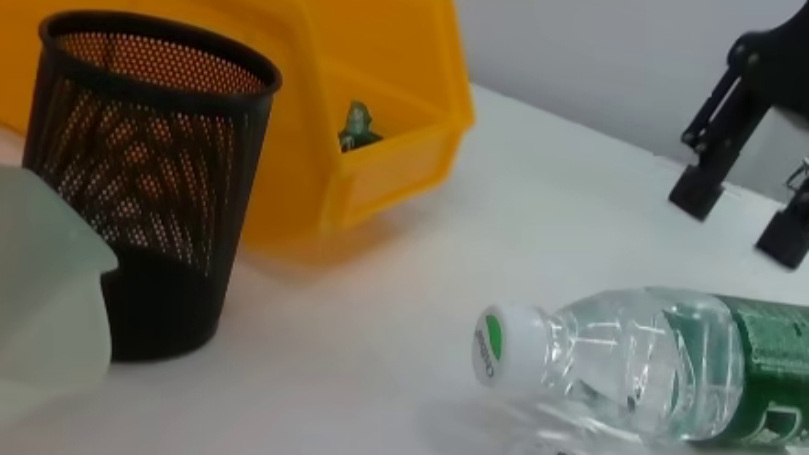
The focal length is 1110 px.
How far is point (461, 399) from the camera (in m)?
0.44
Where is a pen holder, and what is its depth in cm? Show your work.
Position in the image: (145, 175)
Edge pixels: (22, 159), (244, 217)
Apparent size = √((244 − 22)² + (217 − 159)²) = 229 px
True size ≈ 7.7 cm
Distance = focal length × true size ÷ apparent size = 1110 × 7.7 ÷ 229 = 37.3 cm
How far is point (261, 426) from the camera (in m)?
0.39
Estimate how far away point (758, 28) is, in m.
0.87
